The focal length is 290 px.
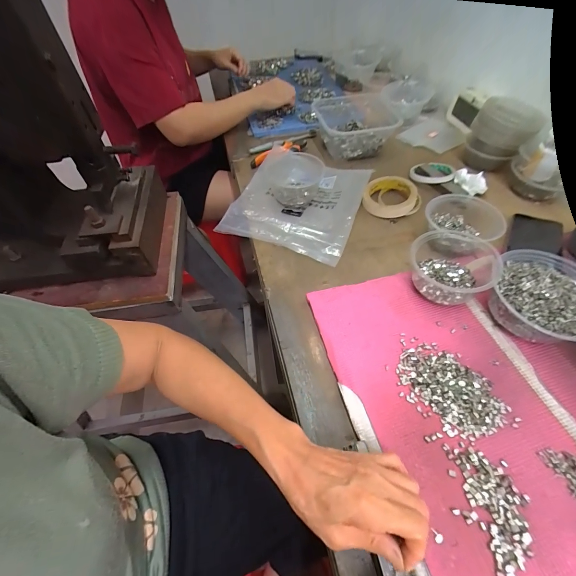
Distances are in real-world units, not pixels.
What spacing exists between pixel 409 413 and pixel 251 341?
70.9cm

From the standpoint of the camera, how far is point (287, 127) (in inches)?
28.96

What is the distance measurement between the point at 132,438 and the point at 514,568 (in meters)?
0.478

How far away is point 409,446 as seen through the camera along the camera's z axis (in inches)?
12.60

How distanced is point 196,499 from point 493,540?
15.14 inches

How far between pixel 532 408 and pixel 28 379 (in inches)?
19.24

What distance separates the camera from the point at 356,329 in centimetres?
40.6

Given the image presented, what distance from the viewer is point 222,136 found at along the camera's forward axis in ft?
2.329

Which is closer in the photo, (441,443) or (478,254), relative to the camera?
(441,443)

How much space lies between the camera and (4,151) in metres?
0.398

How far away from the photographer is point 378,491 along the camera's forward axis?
238mm

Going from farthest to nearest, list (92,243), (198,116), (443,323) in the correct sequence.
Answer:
(198,116)
(92,243)
(443,323)

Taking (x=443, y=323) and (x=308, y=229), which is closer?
(x=443, y=323)

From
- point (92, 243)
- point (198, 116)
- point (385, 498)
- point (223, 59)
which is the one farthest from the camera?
point (223, 59)

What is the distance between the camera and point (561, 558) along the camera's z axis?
26.3 cm

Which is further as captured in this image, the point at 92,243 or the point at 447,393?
the point at 92,243

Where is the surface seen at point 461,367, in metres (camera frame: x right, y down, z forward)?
(0.216, 0.100, 0.363)

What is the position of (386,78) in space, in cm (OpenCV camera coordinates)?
(29.5, -63.0, 87.6)

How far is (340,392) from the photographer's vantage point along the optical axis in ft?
1.180

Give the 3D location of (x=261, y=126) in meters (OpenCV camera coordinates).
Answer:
(-0.067, -0.402, 0.728)

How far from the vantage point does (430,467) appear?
12.12 inches

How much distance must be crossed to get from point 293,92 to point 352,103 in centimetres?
14.9

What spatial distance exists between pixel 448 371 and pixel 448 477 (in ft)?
0.373
